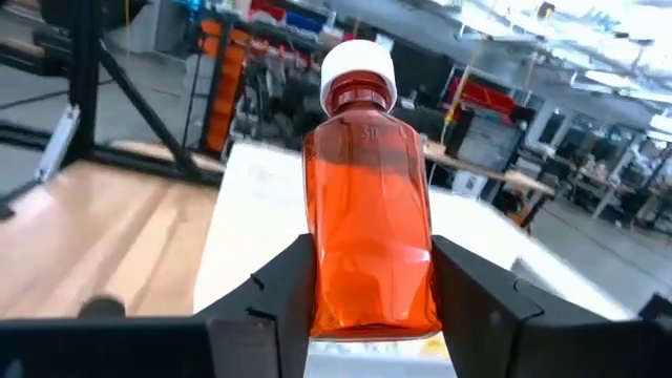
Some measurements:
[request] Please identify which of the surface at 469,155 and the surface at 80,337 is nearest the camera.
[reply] the surface at 80,337
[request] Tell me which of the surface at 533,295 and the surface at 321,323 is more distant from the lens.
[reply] the surface at 321,323
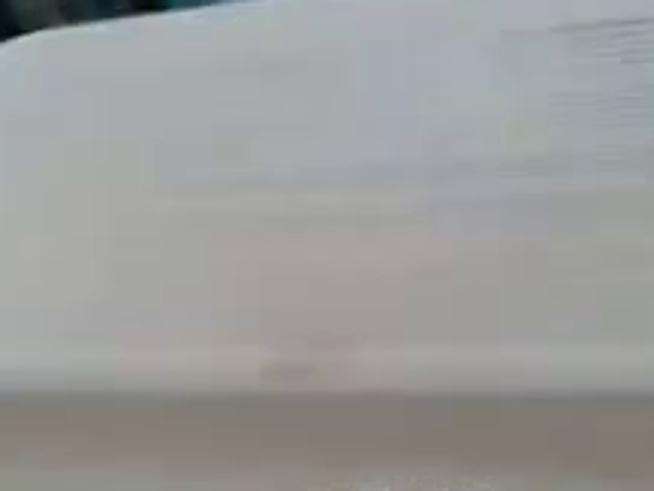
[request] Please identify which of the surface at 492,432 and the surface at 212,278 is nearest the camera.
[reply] the surface at 492,432
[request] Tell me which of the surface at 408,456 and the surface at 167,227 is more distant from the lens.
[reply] the surface at 167,227
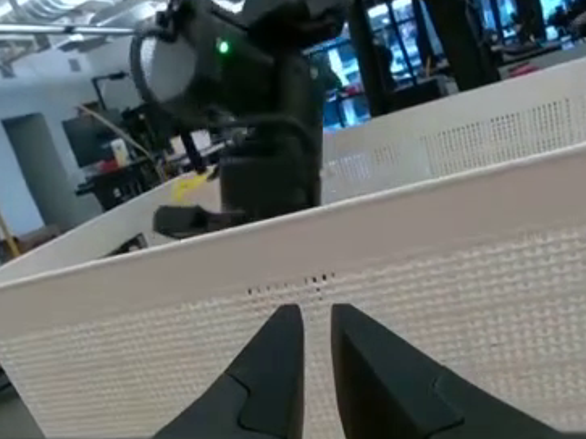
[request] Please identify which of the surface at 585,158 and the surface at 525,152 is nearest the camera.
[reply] the surface at 585,158
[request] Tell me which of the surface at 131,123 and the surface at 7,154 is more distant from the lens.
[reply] the surface at 7,154
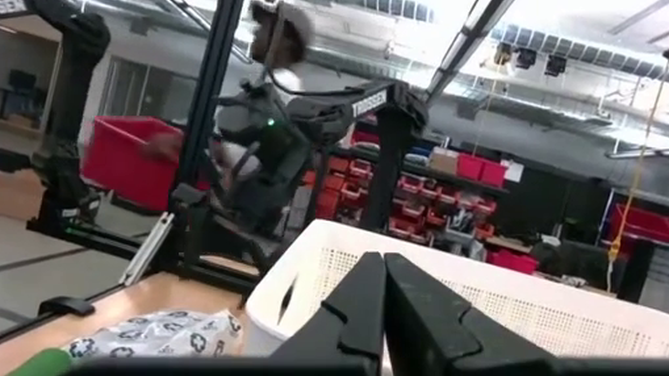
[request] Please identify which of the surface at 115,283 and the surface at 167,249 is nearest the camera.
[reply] the surface at 115,283
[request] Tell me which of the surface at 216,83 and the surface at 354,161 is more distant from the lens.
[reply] the surface at 354,161
